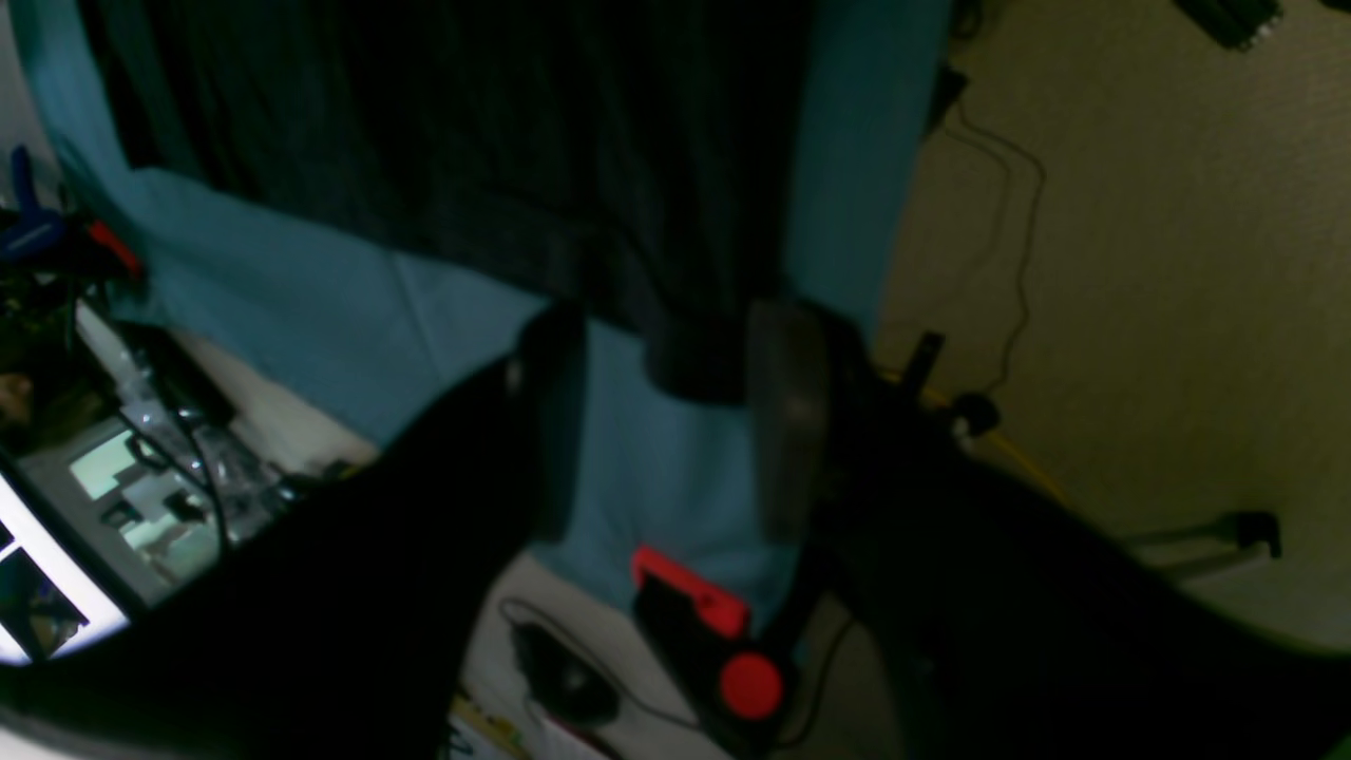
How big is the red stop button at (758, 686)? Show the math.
Real size ≈ 2.5 cm
Edge pixels: (720, 686), (783, 686)
Size in the image = 783 − 720 = 63 px
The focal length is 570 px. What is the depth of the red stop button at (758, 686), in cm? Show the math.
Distance from the camera = focal length × real size / size in the image = 570 × 2.5 / 63 = 22.6 cm
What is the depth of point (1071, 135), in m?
0.69
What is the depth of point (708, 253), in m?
0.14
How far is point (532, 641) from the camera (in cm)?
46.1
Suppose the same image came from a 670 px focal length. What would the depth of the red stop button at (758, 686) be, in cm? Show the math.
Distance from the camera = focal length × real size / size in the image = 670 × 2.5 / 63 = 26.6 cm
